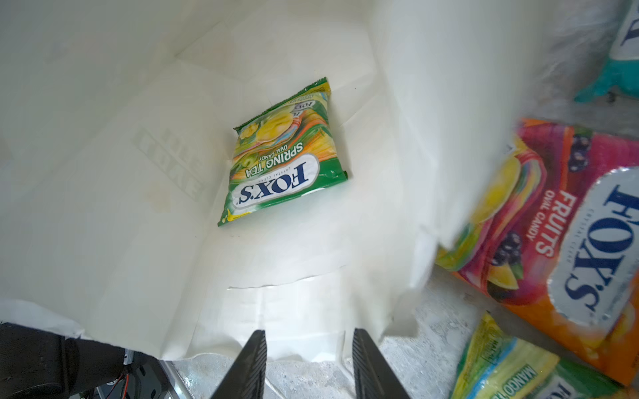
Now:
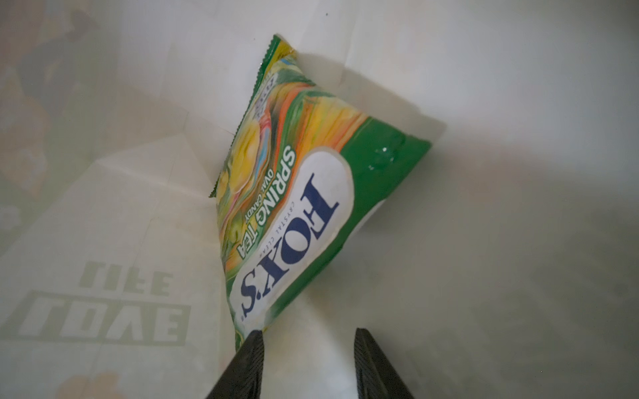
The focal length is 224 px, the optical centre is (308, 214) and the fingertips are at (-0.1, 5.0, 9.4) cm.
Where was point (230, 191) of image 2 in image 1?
[255, 138]
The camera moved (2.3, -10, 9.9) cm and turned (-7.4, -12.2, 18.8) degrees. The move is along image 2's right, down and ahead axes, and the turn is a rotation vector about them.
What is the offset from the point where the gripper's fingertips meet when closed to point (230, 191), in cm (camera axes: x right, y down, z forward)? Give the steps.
Match in image 1: (255, 138)
Lens distortion: small, but non-square pixels can throw off triangulation
Depth by eye ≈ 16.4 cm
Right of the camera = (x - centre x) × depth / focal length = (230 - 308) × 16.4 / 224 = -5.7 cm
Down from the camera = (y - centre y) × depth / focal length = (191 - 214) × 16.4 / 224 = -1.7 cm
Offset = (right, down, depth) - fingertips = (-5.7, -1.7, 16.4) - (-0.1, 5.0, 9.4) = (-5.6, -6.7, 7.0) cm
Is that point where the fingertips would close? no
